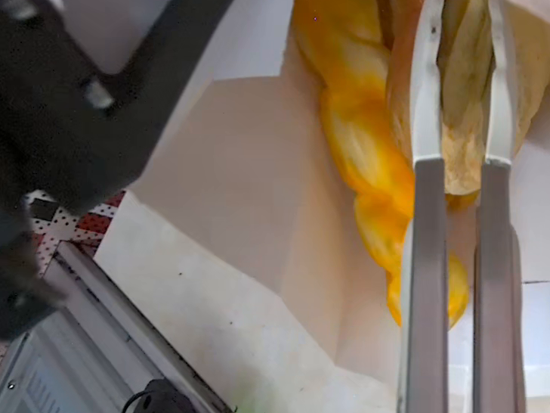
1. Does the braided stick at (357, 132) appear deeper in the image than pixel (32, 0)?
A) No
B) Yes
B
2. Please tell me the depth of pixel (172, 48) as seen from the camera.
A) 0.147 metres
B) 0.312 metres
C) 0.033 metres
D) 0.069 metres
A
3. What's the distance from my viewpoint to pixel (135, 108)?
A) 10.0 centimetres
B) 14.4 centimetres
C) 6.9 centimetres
B
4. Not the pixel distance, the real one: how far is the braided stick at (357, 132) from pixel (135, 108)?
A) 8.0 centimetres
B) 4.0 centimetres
A
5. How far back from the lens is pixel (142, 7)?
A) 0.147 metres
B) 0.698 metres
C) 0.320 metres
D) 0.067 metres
A
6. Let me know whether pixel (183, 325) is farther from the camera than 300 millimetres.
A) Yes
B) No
A
